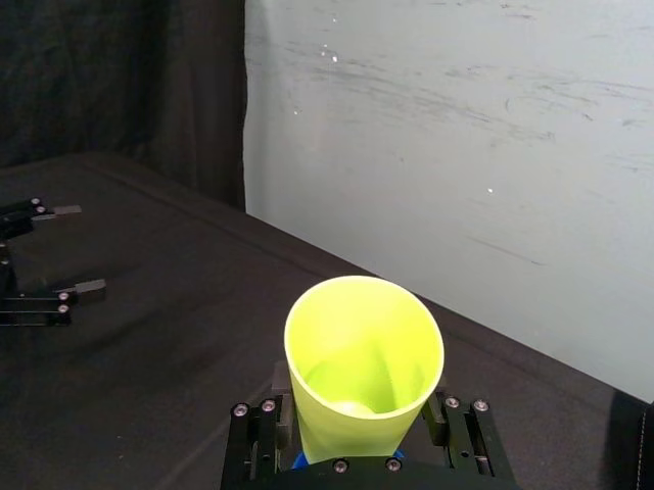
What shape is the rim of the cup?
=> The rim of the cup is round.
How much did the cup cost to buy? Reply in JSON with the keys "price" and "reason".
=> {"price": null, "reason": "The photo can't show what the cup cost."}
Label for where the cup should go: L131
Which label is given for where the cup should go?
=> The cup should go to L131.
For the yellow-green cup at column 363, row 368 and the surface at column 65, row 435, which is farther from the camera?
=> surface at column 65, row 435
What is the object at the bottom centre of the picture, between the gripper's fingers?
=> A yellow-green cup
